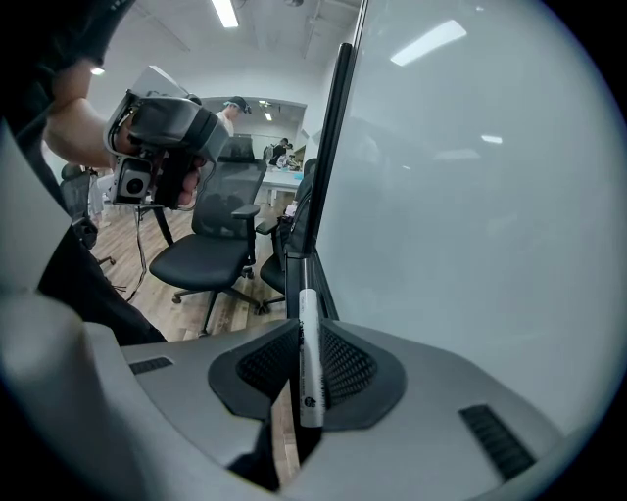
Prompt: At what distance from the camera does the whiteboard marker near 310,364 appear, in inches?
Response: Looks like 3.8 inches.

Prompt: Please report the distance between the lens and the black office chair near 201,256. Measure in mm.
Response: Depth: 702 millimetres.

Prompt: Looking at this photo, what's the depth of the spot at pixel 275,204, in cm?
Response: That's 297.9 centimetres.

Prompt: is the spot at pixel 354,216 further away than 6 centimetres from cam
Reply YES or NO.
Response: YES

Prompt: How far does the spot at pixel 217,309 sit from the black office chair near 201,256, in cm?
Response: It's about 45.9 centimetres.

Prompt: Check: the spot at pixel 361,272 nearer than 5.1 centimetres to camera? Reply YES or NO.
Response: NO

